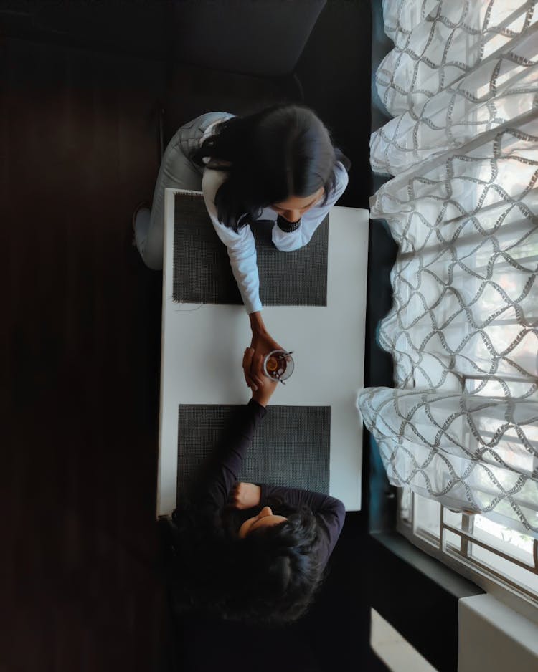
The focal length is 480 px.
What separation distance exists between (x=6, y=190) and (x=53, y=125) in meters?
0.29

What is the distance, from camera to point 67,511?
166 centimetres

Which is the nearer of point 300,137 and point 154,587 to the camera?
point 300,137

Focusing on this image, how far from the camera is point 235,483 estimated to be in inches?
49.8

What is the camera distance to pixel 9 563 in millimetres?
1602

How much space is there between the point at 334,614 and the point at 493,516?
703 millimetres

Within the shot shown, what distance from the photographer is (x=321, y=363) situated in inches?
53.2

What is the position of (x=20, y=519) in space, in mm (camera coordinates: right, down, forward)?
(-843, 622, 1623)

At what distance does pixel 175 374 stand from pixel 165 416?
11cm

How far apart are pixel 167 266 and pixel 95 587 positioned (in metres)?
1.18

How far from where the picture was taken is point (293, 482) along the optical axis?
1332mm

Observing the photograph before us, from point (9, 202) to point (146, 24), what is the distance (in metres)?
0.77

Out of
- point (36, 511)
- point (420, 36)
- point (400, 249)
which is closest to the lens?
point (420, 36)

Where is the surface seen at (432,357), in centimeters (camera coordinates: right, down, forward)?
(42, 5, 123)

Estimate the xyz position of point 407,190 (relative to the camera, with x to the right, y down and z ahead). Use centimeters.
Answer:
(36, -37, 123)

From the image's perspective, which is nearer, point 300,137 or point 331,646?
point 300,137

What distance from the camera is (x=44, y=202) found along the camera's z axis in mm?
1696

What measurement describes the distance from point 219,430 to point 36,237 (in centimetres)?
100

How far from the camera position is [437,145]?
3.72 feet

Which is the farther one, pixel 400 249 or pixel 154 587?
pixel 154 587

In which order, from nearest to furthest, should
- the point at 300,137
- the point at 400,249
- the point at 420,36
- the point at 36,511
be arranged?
the point at 300,137, the point at 420,36, the point at 400,249, the point at 36,511

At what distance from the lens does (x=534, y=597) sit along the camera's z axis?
1.02 m

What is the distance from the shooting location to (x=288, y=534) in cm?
112
